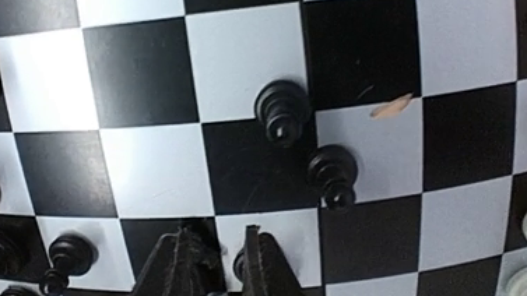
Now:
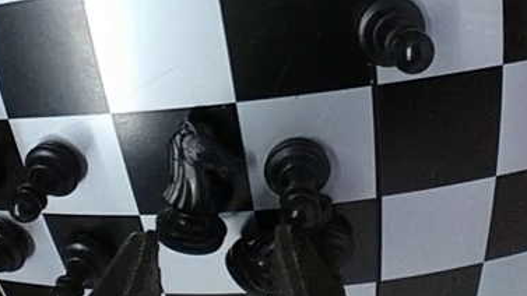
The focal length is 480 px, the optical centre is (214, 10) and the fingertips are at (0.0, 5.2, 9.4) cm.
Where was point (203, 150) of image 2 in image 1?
[196, 250]
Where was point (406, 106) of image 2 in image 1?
[345, 222]
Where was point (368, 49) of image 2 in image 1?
[313, 184]
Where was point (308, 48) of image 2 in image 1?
[270, 180]
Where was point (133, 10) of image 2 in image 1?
[139, 146]
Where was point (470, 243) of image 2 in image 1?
out of view
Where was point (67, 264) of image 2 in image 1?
out of view
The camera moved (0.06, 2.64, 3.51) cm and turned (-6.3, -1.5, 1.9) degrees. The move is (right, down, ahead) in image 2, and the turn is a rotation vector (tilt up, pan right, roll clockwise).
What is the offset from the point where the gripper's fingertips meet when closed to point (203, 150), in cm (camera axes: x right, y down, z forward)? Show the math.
Same point in image 1: (196, 250)
Lens distortion: too large to triangulate
Depth by eye: about 10.2 cm
Right of the camera = (x - centre x) * depth / focal length = (203 - 214) * 10.2 / 480 = -0.2 cm
Down from the camera = (y - centre y) * depth / focal length = (150 - 10) * 10.2 / 480 = 3.0 cm
Offset = (right, down, depth) - fingertips = (-0.2, 3.0, 10.2) - (0.0, 5.2, 9.4) = (-0.2, -2.2, 0.8) cm
Would the fingertips close on that exact spot? no
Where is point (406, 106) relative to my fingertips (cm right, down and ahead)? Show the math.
Same point in image 1: (345, 222)
Lens distortion: too large to triangulate
Depth by eye: about 10.4 cm
Right of the camera: about 4.4 cm
Down from the camera: about 2.2 cm
Offset = (right, down, depth) - fingertips = (4.4, 2.2, 10.4) - (0.0, 5.2, 9.4) = (4.4, -3.0, 1.0) cm
Would the fingertips close on that exact spot? no
